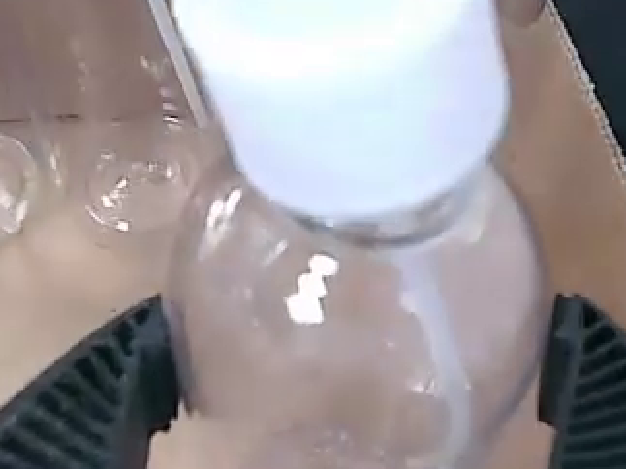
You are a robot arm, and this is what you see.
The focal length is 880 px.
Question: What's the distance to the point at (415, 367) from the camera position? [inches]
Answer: 4.2 inches or so.

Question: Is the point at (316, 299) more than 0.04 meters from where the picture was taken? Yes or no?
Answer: yes

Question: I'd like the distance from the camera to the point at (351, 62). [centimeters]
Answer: The camera is 8.0 centimeters from the point at (351, 62).

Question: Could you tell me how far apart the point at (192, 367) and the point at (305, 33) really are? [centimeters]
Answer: Straight line: 5.0 centimeters.

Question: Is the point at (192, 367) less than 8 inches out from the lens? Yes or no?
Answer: yes

